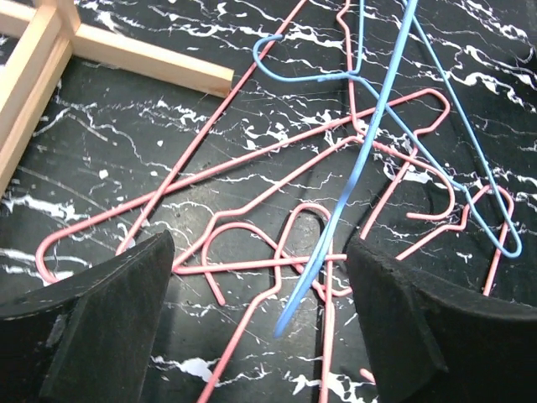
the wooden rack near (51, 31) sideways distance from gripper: 0.149 m to the left
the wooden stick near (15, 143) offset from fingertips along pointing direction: 0.090 m
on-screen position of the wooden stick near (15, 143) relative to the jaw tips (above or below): Above
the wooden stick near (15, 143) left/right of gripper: Left
